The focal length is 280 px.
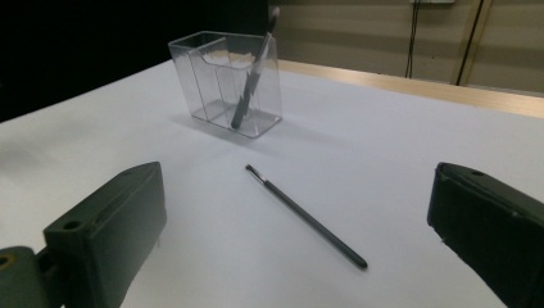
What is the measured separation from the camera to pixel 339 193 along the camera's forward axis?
24.2cm

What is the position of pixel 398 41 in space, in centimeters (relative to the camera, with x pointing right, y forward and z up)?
(61.6, 134.8, 54.3)

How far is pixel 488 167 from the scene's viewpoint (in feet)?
0.800

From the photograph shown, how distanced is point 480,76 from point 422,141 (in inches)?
48.73

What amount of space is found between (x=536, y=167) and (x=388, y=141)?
0.121m

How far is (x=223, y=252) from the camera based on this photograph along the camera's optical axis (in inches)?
8.21

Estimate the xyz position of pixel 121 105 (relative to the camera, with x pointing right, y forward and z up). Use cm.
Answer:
(-24.7, 45.6, 7.8)

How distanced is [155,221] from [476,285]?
189 mm

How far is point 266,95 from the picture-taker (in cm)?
31.6

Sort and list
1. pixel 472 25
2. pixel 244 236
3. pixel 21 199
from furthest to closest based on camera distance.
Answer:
1. pixel 472 25
2. pixel 21 199
3. pixel 244 236

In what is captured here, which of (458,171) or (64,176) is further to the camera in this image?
(64,176)

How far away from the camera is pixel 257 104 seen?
0.310 metres

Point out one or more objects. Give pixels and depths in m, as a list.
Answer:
- brush [307,217]: 0.222 m
- box [226,84]: 0.301 m

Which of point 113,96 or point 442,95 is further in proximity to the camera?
point 113,96

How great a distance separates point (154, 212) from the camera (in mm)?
80

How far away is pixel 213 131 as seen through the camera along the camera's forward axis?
35.4 cm

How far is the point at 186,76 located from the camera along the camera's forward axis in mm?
344

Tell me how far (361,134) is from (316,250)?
15.8cm
